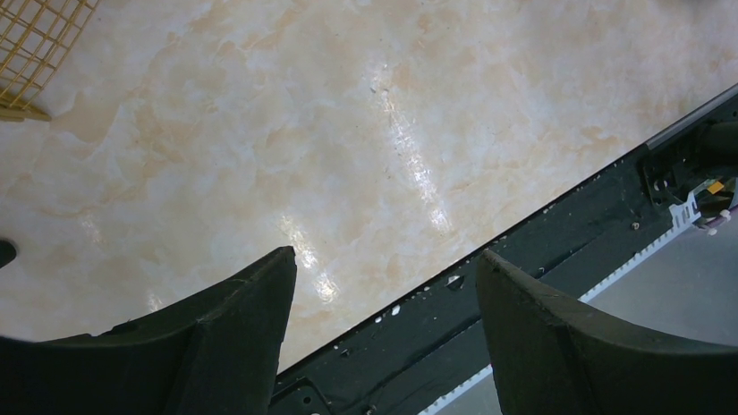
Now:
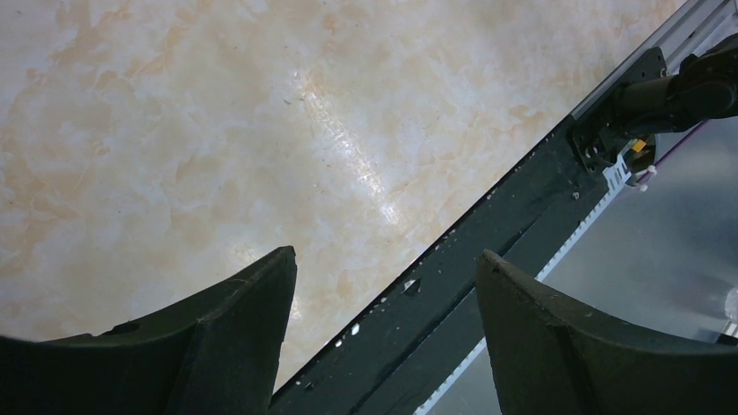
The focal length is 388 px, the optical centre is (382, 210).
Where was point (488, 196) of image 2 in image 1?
[545, 210]
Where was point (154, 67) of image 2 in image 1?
[266, 43]
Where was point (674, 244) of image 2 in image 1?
[736, 297]
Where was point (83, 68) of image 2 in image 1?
[210, 36]
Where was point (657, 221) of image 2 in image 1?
[722, 269]
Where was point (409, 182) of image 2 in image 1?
[470, 182]
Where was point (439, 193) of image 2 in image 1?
[497, 198]
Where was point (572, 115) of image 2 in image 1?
[646, 145]
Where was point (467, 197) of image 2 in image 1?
[524, 207]
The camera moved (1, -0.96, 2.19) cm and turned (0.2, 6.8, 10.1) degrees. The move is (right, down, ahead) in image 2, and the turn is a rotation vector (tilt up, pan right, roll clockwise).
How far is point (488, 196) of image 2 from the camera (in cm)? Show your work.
In image 1: (545, 210)
Lens distortion: small
Corrected for the turn = (545, 210) rotated by (-0.2, -6.8, -10.1) degrees = (491, 188)
Shift in y = 188 - 196 = -8 px, too small to triangulate
Estimated depth: about 39.4 cm
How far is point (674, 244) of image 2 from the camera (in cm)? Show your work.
In image 1: (736, 297)
Lens distortion: small
Corrected for the turn = (736, 297) rotated by (-0.2, -6.8, -10.1) degrees = (668, 236)
Shift in y = 236 - 244 = -8 px, too small to triangulate
Estimated depth: about 56.6 cm
